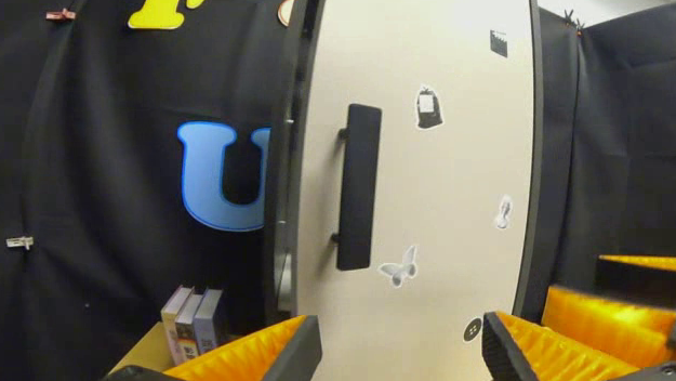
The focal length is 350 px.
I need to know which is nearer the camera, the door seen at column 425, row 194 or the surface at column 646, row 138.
The door seen at column 425, row 194.
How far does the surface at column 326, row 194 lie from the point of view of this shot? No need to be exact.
~269 mm.
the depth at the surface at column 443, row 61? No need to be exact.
~333 mm.
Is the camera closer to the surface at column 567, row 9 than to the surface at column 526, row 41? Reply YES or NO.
NO.
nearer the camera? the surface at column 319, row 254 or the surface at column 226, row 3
The surface at column 319, row 254.
